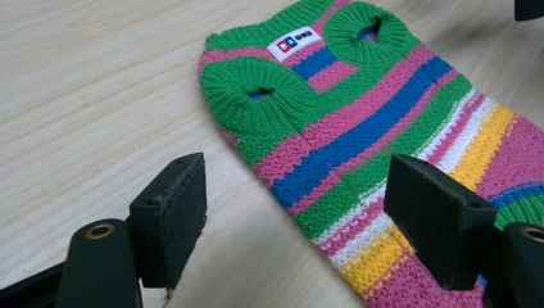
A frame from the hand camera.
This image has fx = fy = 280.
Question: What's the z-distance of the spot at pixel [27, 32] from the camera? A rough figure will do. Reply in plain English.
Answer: Looks like 0.17m.

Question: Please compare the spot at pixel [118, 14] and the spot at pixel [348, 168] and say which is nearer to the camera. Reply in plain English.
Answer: It's the spot at pixel [348, 168].

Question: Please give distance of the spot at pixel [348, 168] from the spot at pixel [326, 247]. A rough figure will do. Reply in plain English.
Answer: roughly 0.04m

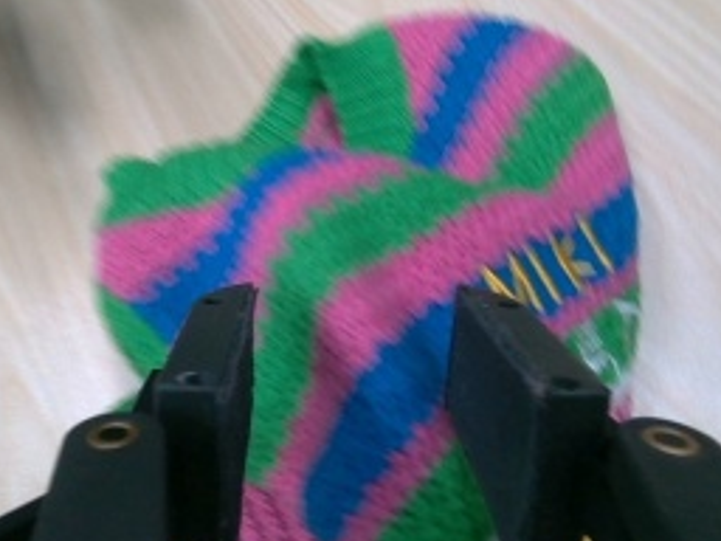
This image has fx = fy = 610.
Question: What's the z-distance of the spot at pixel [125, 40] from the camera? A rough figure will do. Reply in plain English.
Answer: Looks like 0.24m.

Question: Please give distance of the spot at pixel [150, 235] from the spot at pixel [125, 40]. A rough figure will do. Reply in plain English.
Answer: roughly 0.11m

